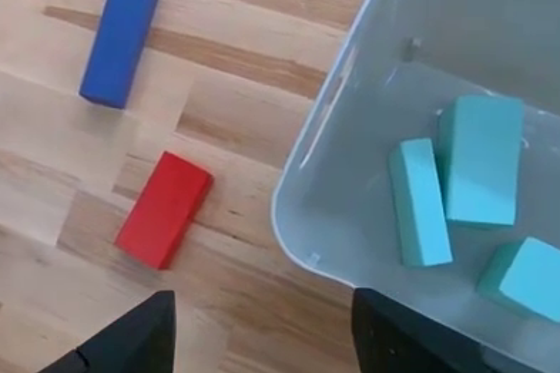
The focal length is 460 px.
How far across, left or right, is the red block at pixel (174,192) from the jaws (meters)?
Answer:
Approximately 0.039 m to the left.
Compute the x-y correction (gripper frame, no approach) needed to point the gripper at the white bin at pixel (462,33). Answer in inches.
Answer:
To line the gripper up with the white bin at pixel (462,33) in its own frame, it should move 4.0 in to the right and 2.6 in up.
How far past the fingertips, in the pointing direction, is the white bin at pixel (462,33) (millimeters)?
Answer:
The white bin at pixel (462,33) is 142 mm ahead.
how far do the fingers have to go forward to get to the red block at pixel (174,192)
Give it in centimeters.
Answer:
15.1 cm along the approach axis.
